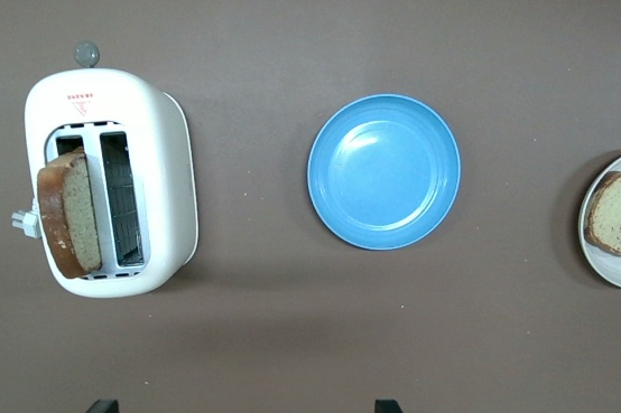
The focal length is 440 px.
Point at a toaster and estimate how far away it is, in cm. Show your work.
Pixel: (129, 125)
Endpoints: (105, 68), (105, 297)
Size in the image = 297 - 68 = 229 px
Physical size: about 21.8 cm
Depth = focal length * physical size / size in the image = 440 * 21.8 / 229 = 41.9 cm
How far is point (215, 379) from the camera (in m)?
0.623
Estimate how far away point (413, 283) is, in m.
0.607
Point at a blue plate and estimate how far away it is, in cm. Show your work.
Pixel: (382, 168)
Endpoints: (383, 94), (383, 249)
Size in the image = 249 - 94 = 155 px
Physical size: about 19.8 cm
Depth = focal length * physical size / size in the image = 440 * 19.8 / 155 = 56.2 cm
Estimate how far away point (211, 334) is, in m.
0.611
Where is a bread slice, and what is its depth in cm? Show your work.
Pixel: (64, 185)
Endpoints: (58, 157), (76, 276)
Size in the image = sqrt((76 - 58)^2 + (276 - 157)^2) = 120 px
Physical size: about 10.4 cm
Depth = focal length * physical size / size in the image = 440 * 10.4 / 120 = 38.1 cm
